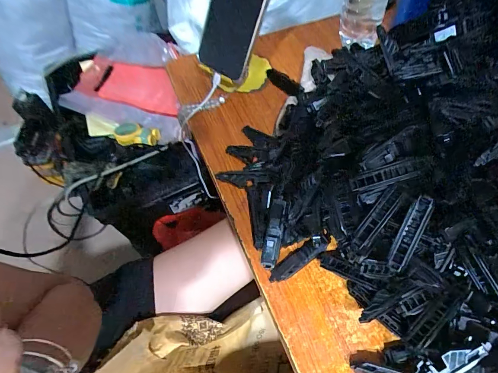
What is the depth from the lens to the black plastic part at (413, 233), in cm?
28.9
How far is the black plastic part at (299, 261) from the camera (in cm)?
34.4
